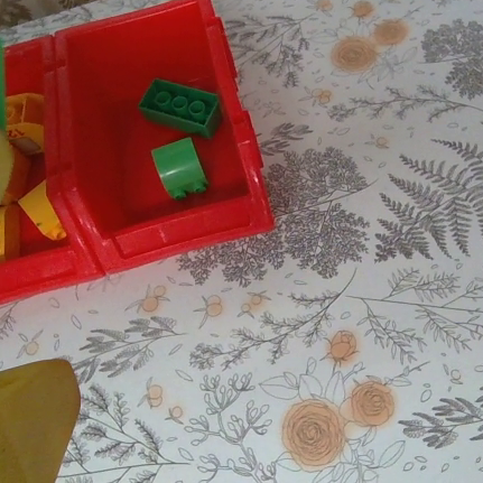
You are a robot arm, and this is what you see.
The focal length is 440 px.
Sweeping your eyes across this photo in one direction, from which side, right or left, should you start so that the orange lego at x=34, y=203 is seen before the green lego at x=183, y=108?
Left

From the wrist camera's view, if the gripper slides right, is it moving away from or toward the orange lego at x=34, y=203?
Away from

